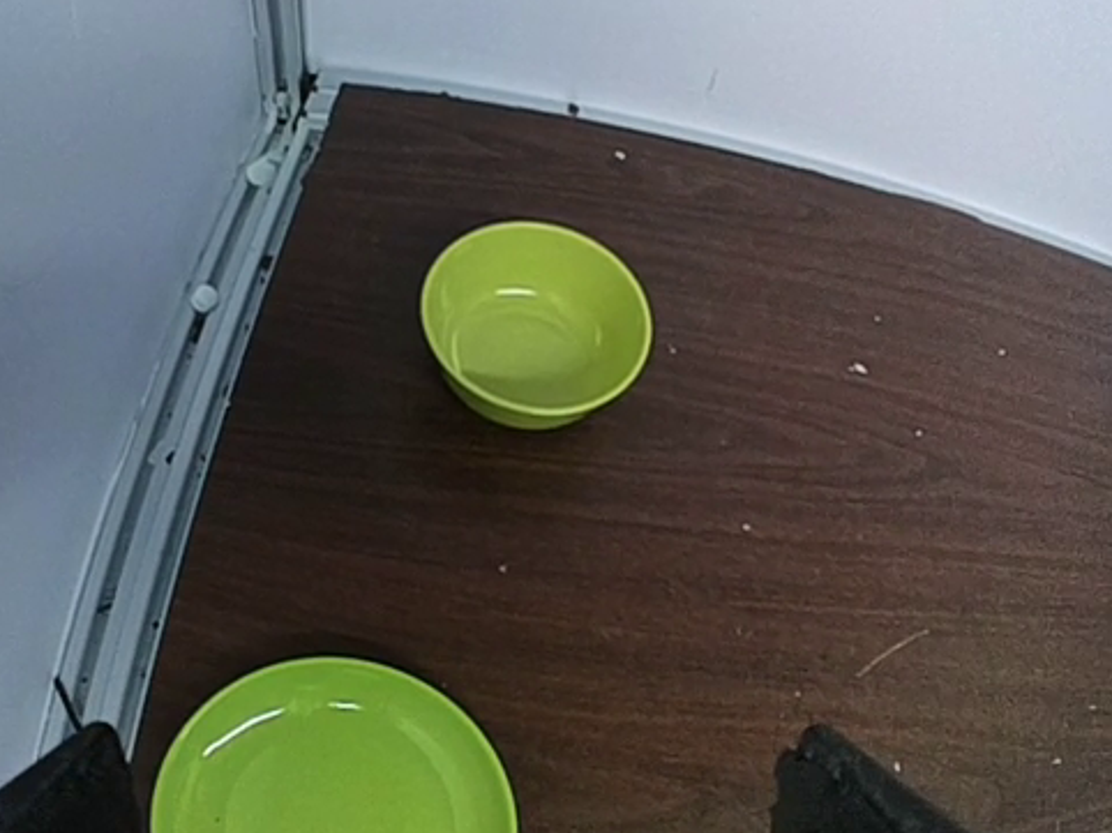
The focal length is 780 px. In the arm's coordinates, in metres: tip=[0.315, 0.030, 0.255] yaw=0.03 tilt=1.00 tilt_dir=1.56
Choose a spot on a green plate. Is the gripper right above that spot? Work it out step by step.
Green plate: pixel (333, 783)
Going straight down, the gripper lands at: (419, 810)
Offset right in the image ≈ -0.037 m
Offset up in the image ≈ 0.010 m
Image right, in the arm's axes = (cos(yaw), sin(yaw)) = (cos(0.03), sin(0.03)) = (1.000, 0.030)
Image up, in the arm's axes = (-sin(yaw), cos(yaw)) = (-0.030, 1.000)
Move = offset right × image right + offset up × image up = -0.037 × (1.000, 0.030) + 0.010 × (-0.030, 1.000) = (-0.037, 0.009) m
Goal = tip + move = (0.315, 0.030) + (-0.037, 0.009) = (0.278, 0.039) m
Distance to move = √((-0.037)² + 0.009²) = 0.038 m
Lined up (within 0.02 m)? 0.038 ≥ 0.02, so no
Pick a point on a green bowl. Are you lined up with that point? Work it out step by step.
Green bowl: pixel (534, 314)
Going straight down, the gripper lands at: (419, 810)
Offset right in the image ≈ 0.057 m
Offset up in the image ≈ 0.249 m
Image right, in the arm's axes = (cos(yaw), sin(yaw)) = (cos(0.03), sin(0.03)) = (1.000, 0.030)
Image up, in the arm's axes = (-sin(yaw), cos(yaw)) = (-0.030, 1.000)
Move = offset right × image right + offset up × image up = 0.057 × (1.000, 0.030) + 0.249 × (-0.030, 1.000) = (0.050, 0.251) m
Goal = tip + move = (0.315, 0.030) + (0.050, 0.251) = (0.365, 0.281) m
Distance to move = √(0.050² + 0.251²) = 0.256 m
Lined up (within 0.02 m)? 0.256 ≥ 0.02, so no
